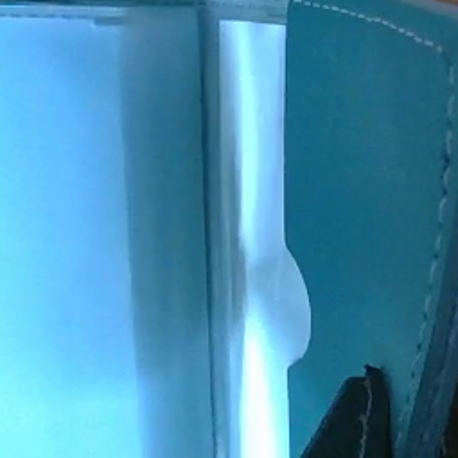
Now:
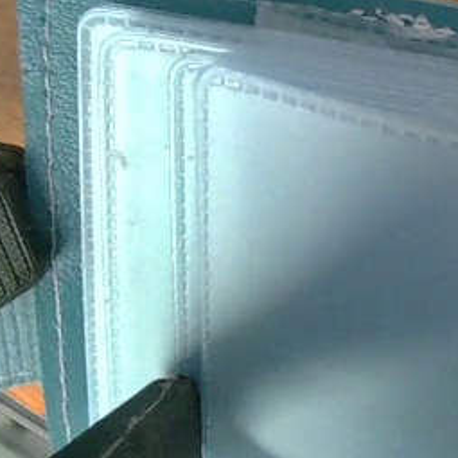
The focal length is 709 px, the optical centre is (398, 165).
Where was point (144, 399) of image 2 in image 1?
on the gripper
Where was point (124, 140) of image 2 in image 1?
out of view
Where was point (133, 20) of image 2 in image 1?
out of view
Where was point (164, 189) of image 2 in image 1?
out of view
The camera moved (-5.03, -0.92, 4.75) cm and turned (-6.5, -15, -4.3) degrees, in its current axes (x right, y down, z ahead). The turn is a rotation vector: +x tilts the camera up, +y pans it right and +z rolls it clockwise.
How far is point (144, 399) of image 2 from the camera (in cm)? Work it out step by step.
Same point in image 1: it moves with the camera, so can't triangulate
Depth ≈ 8.2 cm
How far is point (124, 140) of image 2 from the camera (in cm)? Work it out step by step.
Same point in image 1: out of view, so can't triangulate
Depth ≈ 8.2 cm
